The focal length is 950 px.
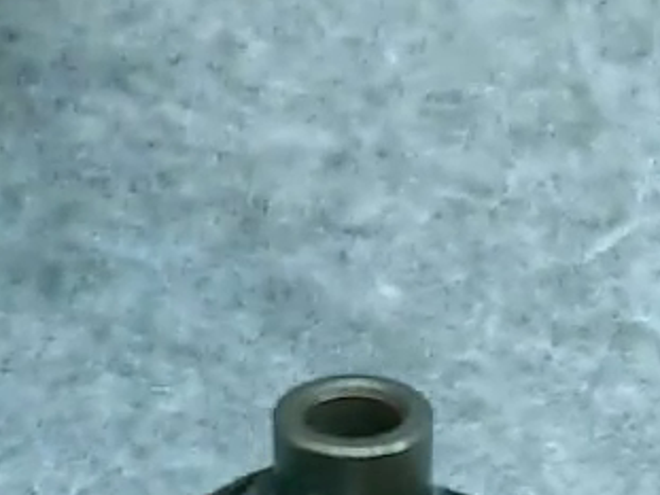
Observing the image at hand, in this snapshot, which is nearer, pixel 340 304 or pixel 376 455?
pixel 376 455

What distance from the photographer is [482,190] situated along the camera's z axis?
17.5cm

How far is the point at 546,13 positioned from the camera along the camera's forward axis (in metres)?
0.180

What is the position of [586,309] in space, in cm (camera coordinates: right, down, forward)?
(4.6, 1.1, 16.9)

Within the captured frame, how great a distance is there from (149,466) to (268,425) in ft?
0.073

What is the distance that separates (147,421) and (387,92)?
74 mm

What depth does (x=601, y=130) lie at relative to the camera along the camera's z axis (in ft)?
0.574

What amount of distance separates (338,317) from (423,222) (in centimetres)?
2.3

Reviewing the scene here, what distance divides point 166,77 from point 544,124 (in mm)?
71

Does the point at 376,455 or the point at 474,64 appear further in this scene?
the point at 474,64

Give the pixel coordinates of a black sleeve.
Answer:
(353,430)

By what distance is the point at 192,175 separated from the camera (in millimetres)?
180

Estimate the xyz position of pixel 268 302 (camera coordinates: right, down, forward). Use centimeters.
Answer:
(-1.1, 1.0, 17.5)

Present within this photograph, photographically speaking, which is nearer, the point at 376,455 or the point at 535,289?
the point at 376,455

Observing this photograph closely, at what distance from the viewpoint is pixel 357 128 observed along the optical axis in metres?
0.179

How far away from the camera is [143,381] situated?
0.174 meters

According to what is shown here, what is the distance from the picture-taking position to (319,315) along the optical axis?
174 mm

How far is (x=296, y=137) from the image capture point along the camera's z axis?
18.0 centimetres
